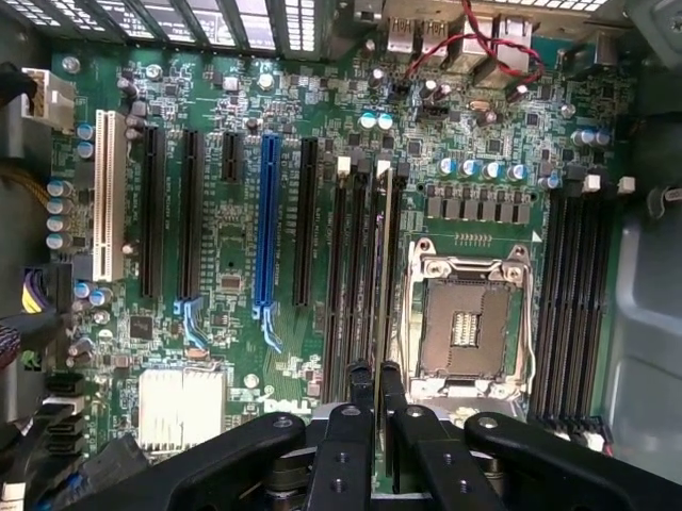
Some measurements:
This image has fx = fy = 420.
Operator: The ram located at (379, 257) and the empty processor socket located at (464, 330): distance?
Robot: I get 6.7 centimetres.
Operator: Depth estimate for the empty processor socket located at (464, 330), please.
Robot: I'd estimate 24.3 centimetres.
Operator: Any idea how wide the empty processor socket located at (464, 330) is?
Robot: Something like 4.8 centimetres.
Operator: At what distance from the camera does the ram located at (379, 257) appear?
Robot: The camera is 23.2 centimetres from the ram located at (379, 257).
